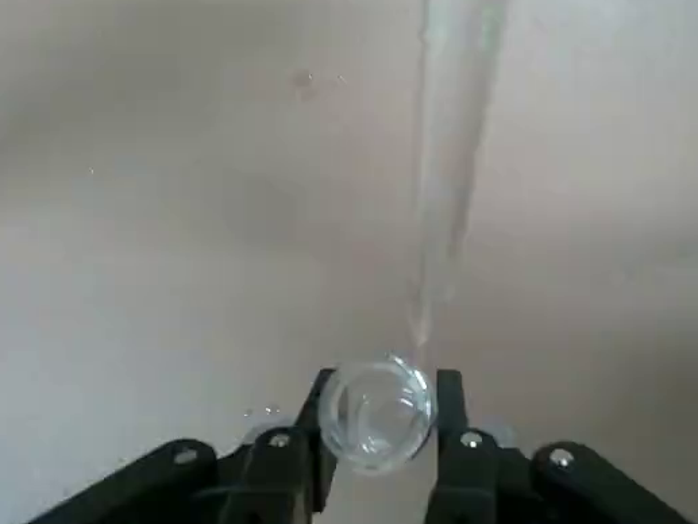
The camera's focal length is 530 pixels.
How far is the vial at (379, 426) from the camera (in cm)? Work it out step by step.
Real span ≈ 2.7 cm
Edge pixels: (368, 362), (387, 470)
Span in the image = √((387 - 368)² + (470 - 362)²) = 110 px
Depth = focal length × real span / span in the image = 530 × 2.7 / 110 = 13.0 cm
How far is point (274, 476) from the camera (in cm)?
9.6
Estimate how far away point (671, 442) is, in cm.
28.7
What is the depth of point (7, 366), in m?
0.299
